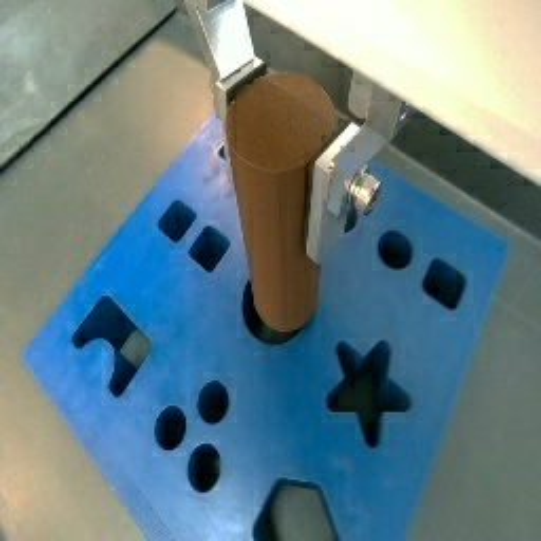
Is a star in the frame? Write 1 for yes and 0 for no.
1

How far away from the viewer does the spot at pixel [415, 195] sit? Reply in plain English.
It's 23.1 centimeters away.

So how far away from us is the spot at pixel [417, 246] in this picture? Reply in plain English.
Close to 21.7 centimeters.

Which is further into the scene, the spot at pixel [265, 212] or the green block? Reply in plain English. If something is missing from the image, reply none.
none

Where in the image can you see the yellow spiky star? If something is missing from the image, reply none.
none

